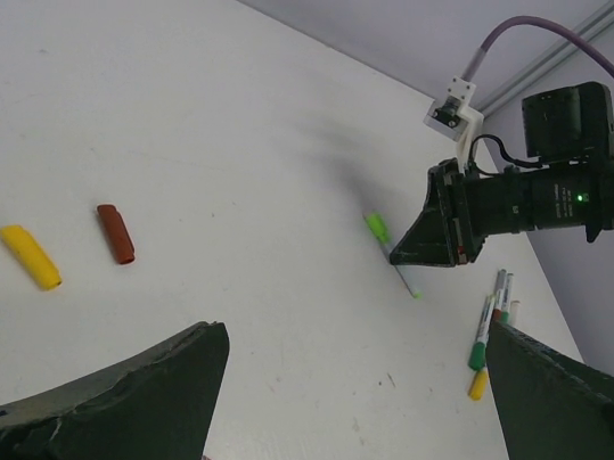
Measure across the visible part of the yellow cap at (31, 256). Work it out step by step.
Real size ≈ 4.3 cm
Edges: (8, 227), (56, 286)
Size in pixels = √((56 − 8)² + (286 − 227)²) = 76 px
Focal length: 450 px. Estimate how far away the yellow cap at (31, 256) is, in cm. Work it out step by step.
Distance = focal length × real size ÷ size in pixels = 450 × 4.3 ÷ 76 = 25.5 cm
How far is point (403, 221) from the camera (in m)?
0.561
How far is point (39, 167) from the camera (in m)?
0.291
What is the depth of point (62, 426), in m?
0.068
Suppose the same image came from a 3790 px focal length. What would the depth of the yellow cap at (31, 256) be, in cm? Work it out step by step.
Distance = focal length × real size ÷ size in pixels = 3790 × 4.3 ÷ 76 = 214.4 cm
